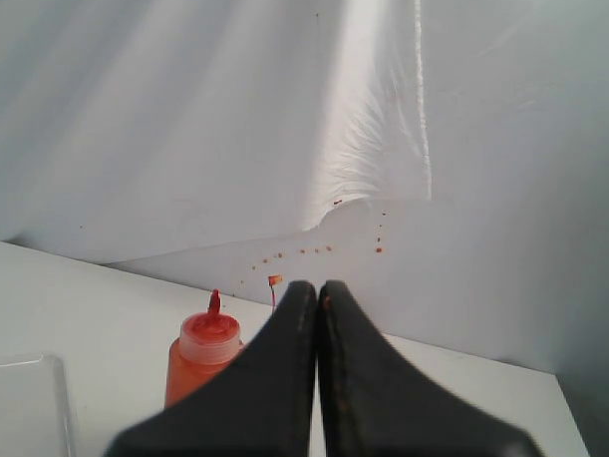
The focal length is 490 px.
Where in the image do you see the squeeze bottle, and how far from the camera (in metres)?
(196, 369), 0.434 metres

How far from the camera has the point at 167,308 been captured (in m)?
0.792

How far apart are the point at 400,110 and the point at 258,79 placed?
0.210m

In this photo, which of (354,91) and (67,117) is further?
(67,117)

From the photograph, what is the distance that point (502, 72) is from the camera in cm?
64.5

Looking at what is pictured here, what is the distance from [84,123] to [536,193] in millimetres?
710

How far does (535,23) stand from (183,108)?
1.667ft

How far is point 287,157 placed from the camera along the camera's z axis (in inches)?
28.48

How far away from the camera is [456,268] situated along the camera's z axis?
0.757 meters

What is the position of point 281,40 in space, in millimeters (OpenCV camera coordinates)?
(-32, -264, 681)

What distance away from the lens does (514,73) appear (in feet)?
2.106

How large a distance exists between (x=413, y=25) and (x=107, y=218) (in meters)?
0.591

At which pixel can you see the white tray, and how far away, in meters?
[26, 404], 0.561 meters

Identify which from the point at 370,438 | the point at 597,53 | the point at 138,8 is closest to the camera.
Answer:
the point at 370,438

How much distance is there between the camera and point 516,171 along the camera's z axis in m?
0.685

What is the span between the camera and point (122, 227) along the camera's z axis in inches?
33.95

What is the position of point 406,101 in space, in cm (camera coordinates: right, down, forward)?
(14.3, -17.8, 68.1)

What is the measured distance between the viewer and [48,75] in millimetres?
799

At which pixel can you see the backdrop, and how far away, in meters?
(190, 116), 0.762 meters

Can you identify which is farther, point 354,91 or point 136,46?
point 136,46
